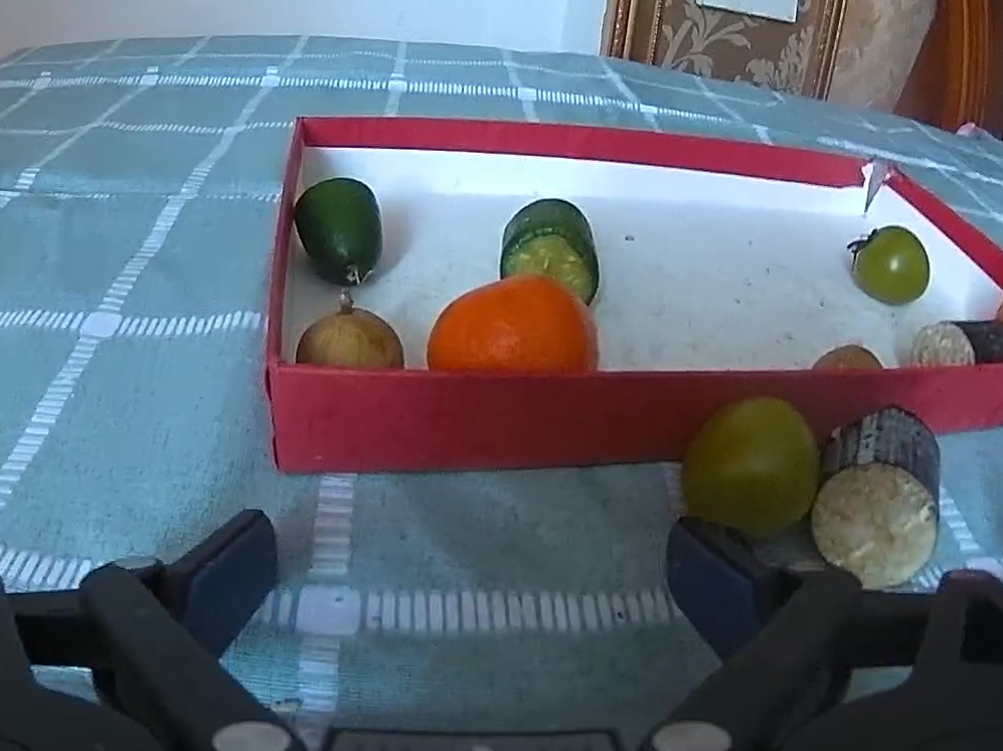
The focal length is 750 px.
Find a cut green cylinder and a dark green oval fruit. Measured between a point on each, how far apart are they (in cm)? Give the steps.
Cut green cylinder: pixel (550, 237), depth ≈ 24.2 cm
Dark green oval fruit: pixel (338, 227), depth ≈ 25.0 cm
Difference across the image ≈ 7.1 cm
Depth difference = 25.0 - 24.2 = 0.8 cm
Total distance = √(difference across the image² + depth difference²) = √(7.1² + 0.8²) = 7.1 cm
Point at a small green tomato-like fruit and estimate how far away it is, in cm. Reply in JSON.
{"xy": [888, 262], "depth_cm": 28.7}
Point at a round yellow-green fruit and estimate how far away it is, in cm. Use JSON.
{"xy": [748, 463], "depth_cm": 16.7}
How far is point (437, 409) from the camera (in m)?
0.17
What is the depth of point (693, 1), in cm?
86.3
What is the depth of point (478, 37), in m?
0.90
